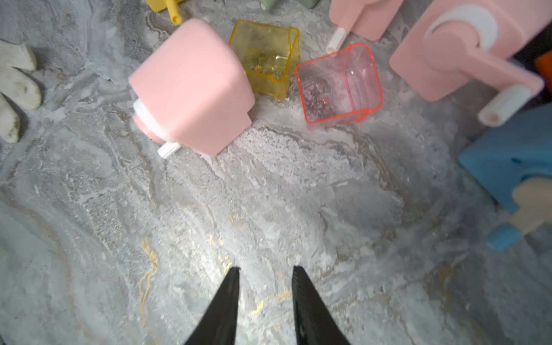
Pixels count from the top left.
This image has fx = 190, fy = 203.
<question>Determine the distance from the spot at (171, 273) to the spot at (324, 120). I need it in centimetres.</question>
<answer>19.1 cm</answer>
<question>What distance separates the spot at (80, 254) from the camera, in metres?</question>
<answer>0.190 m</answer>
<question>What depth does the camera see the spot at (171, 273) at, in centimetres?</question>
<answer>17.9 cm</answer>
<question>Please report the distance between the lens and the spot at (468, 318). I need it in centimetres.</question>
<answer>15.4 cm</answer>
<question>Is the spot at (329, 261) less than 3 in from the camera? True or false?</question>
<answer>false</answer>
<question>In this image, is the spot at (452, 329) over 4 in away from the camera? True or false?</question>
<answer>true</answer>
